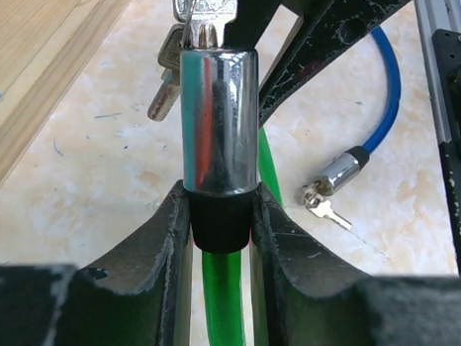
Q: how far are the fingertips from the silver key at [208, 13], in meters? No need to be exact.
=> About 0.06 m straight-line.
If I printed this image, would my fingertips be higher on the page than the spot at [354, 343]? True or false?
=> True.
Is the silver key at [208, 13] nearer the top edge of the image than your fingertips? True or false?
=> True.
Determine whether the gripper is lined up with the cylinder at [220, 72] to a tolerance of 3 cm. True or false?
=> False
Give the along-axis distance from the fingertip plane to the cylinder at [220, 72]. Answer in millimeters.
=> Approximately 5 mm.
